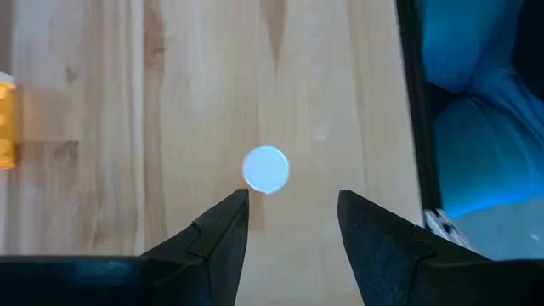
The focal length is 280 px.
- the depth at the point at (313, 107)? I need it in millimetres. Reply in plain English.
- The point at (313, 107) sits 245 mm from the camera.
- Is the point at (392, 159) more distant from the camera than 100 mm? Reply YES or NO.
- YES
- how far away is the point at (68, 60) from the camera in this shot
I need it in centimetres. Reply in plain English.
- The point at (68, 60) is at a depth of 20.8 cm.
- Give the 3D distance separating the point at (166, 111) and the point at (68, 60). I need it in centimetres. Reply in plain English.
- The direct distance between the point at (166, 111) and the point at (68, 60) works out to 8.1 cm.
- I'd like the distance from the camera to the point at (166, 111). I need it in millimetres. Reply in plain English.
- The depth of the point at (166, 111) is 219 mm.
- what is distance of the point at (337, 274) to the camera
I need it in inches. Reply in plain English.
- In camera coordinates, the point at (337, 274) has a depth of 9.1 in.
